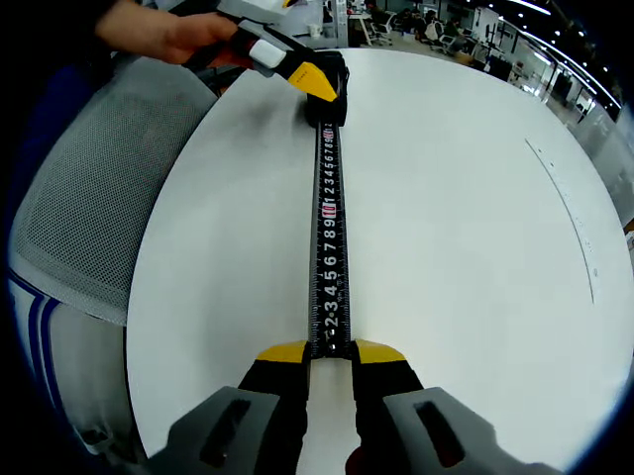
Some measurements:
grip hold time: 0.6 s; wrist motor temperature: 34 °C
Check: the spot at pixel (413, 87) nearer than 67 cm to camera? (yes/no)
Yes.
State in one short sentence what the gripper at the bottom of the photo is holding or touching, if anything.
It is holding the end of a black measuring tape with white numbers.
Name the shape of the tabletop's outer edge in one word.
Curved
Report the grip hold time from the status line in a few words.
0.6 s
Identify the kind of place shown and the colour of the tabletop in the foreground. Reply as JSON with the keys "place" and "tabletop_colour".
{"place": "office", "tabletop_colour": "white"}
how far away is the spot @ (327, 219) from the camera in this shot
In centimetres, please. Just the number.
14.8
